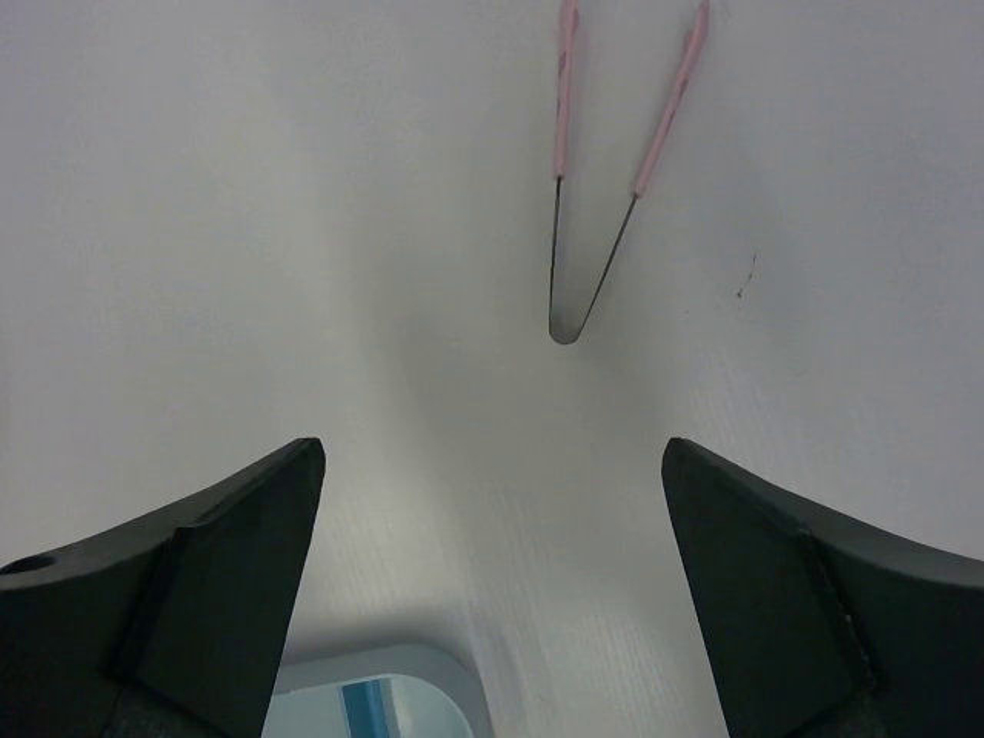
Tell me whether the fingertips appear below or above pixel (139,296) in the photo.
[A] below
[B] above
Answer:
A
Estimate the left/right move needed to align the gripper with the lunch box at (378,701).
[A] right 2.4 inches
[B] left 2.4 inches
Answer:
B
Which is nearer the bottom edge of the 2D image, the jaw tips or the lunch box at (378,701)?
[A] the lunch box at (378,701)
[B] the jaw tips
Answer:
A
